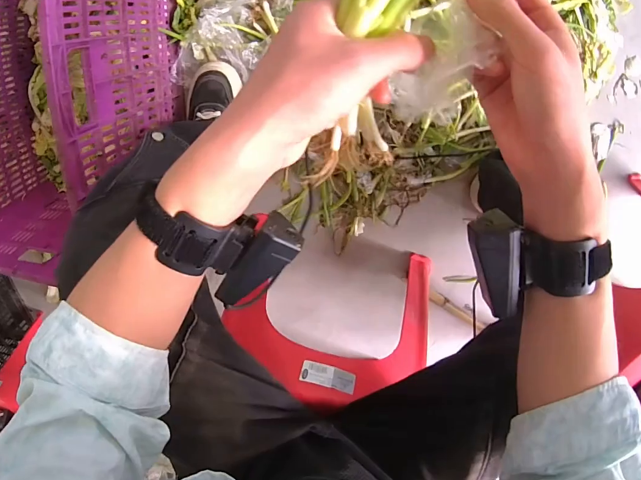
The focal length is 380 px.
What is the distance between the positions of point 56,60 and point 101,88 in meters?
0.11

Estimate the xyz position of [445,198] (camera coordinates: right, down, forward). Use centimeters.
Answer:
(27.2, -9.1, 77.8)

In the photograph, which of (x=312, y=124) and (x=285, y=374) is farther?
(x=285, y=374)

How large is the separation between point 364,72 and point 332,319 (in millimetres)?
839

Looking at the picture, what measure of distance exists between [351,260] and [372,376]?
1.287 ft

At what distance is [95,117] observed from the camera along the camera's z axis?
438 mm

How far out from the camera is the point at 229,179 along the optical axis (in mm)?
201

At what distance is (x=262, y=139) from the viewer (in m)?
0.19

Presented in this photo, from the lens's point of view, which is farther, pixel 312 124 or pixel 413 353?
pixel 413 353

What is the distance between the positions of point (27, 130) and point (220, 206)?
82.3 cm

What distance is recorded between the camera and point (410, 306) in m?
0.70

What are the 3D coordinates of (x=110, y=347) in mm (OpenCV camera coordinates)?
(-136, 70, 210)

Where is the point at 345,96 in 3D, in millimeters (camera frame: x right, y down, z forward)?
(15, -77, 192)

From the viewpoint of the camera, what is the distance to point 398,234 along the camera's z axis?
32.94 inches

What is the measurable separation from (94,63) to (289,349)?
0.50 metres

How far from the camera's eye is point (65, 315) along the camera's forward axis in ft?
0.68

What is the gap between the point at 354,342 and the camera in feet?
3.29

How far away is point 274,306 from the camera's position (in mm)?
969

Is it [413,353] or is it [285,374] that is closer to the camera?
[285,374]

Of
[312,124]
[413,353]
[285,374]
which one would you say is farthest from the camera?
[413,353]

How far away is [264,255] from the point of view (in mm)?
238

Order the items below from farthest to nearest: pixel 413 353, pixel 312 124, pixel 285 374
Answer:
pixel 413 353, pixel 285 374, pixel 312 124

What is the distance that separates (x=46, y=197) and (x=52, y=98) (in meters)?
0.53
